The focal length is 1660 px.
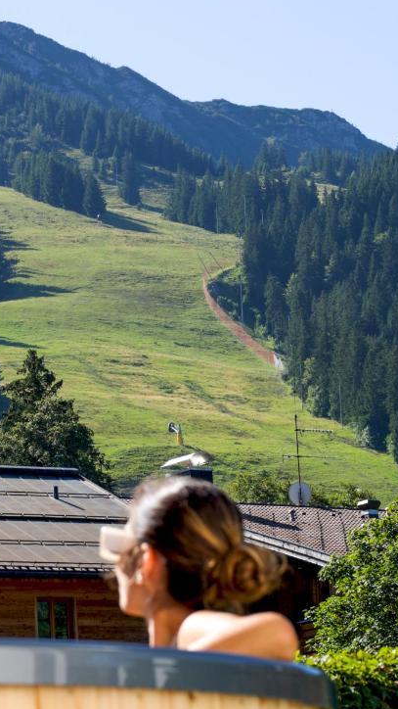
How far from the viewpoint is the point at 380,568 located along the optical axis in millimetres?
27787

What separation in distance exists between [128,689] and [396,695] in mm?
10490

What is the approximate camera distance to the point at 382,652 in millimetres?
13087

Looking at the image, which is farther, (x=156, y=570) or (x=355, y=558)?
(x=355, y=558)

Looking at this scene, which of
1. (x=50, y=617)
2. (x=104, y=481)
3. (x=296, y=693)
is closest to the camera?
(x=296, y=693)

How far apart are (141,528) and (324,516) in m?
41.9

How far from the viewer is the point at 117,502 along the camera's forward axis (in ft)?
100

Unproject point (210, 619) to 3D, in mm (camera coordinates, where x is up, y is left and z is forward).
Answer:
(-468, -21, 2938)

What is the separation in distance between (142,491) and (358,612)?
966 inches

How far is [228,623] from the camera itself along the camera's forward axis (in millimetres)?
2827

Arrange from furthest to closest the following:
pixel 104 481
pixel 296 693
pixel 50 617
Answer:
pixel 104 481
pixel 50 617
pixel 296 693

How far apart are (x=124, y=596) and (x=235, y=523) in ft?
0.92

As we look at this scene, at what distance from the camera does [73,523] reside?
27.6m

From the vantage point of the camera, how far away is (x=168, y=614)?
10.3ft

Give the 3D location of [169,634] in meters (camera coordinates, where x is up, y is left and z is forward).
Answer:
(-0.53, 0.06, 3.14)

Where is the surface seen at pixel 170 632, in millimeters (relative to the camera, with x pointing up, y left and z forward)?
(-524, 54, 3139)

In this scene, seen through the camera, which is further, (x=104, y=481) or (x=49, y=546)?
(x=104, y=481)

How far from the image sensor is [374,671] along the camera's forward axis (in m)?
12.6

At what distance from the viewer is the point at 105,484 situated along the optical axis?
7361cm

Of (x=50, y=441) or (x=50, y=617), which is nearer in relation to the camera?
(x=50, y=617)

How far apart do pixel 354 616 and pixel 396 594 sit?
0.80 metres

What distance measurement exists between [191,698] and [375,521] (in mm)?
26780

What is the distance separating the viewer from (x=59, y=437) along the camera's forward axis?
73299mm
